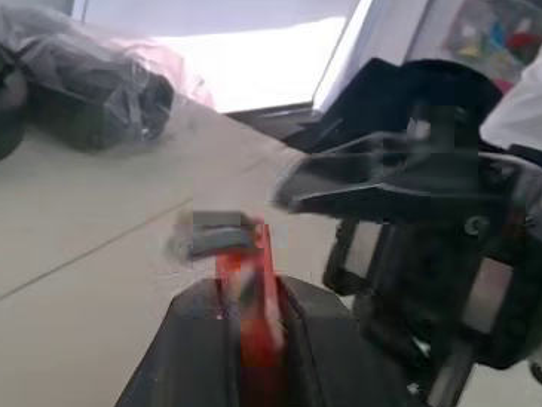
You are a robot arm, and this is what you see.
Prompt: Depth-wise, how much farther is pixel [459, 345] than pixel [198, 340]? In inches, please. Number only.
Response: 4

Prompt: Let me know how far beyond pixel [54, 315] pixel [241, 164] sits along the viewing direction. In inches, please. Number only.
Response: 13

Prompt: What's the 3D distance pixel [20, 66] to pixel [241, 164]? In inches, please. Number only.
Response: 10

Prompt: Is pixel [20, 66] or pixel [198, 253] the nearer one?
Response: pixel [198, 253]

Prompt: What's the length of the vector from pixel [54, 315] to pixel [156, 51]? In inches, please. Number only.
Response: 13

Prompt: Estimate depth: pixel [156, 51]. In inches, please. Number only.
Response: 23

